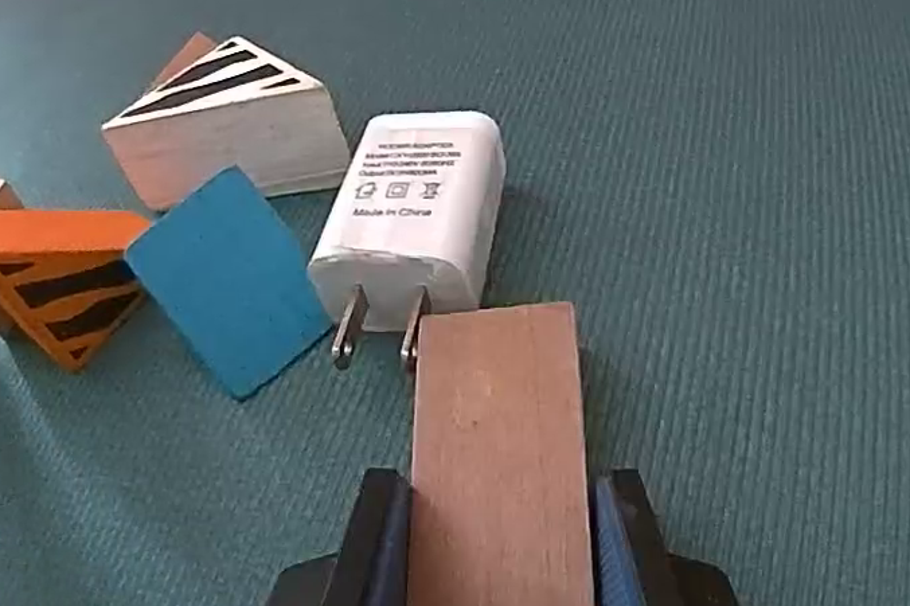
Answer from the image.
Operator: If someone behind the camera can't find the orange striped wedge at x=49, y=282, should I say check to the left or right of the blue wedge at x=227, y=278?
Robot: left
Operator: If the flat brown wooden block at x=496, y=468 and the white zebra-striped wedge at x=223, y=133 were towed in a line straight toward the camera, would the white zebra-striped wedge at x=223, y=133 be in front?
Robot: no
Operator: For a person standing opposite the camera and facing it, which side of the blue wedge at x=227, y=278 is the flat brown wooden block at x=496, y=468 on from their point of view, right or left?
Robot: left
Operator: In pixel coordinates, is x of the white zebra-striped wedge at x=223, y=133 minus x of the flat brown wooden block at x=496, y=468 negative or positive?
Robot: negative
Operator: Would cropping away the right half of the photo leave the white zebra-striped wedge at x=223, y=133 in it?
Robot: yes
